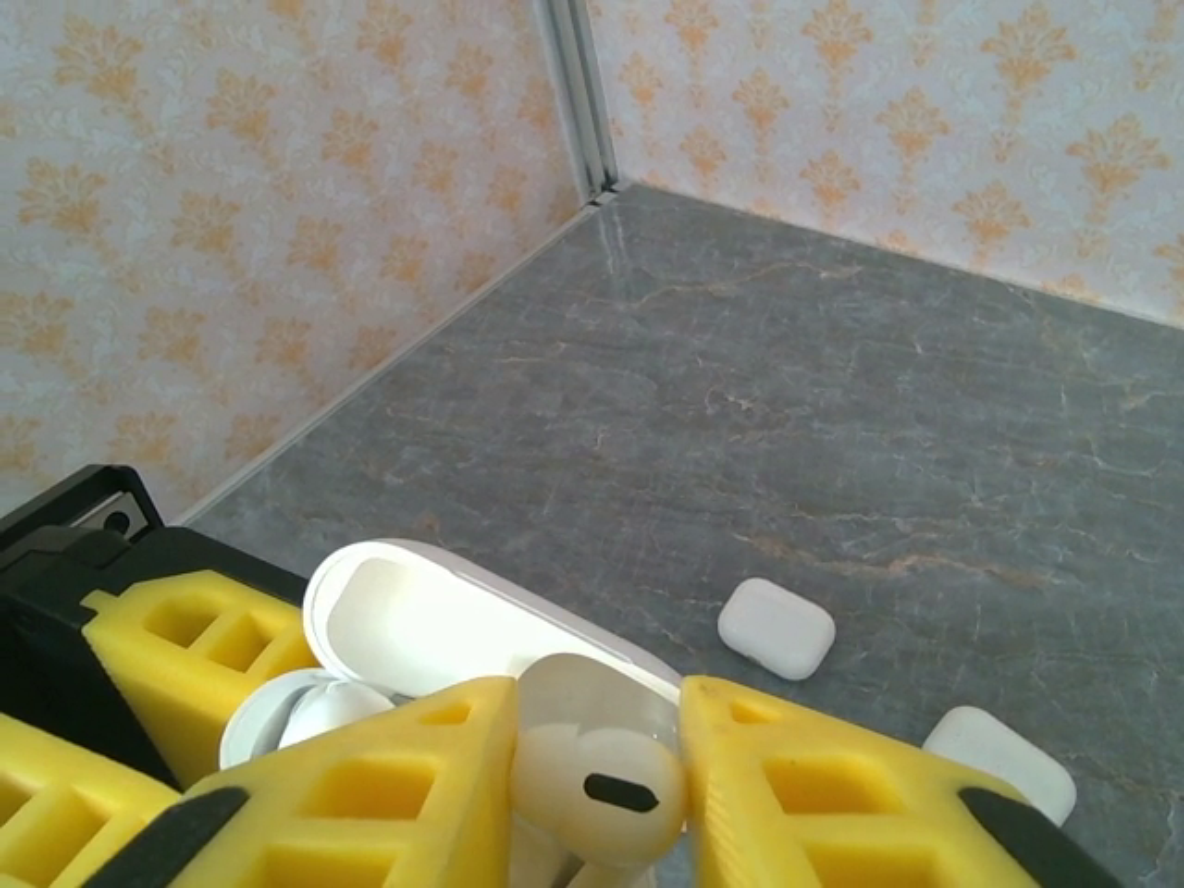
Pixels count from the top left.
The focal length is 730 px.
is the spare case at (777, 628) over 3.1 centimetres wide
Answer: Yes
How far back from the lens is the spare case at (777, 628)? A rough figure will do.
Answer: 39 centimetres
